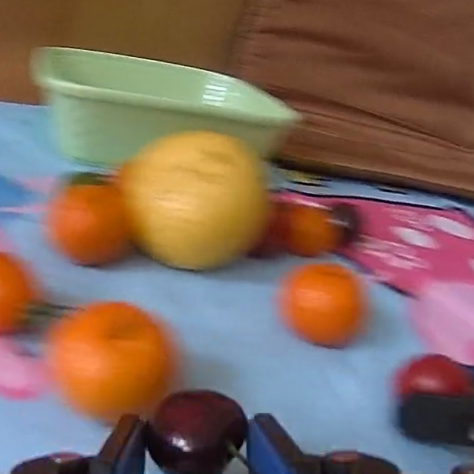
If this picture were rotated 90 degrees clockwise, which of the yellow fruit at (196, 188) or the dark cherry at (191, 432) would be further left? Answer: The dark cherry.
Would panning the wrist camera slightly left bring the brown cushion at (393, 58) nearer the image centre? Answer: No.
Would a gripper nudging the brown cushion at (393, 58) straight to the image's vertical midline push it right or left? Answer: Left.
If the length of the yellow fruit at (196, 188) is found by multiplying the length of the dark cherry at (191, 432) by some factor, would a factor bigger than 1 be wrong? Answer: No.
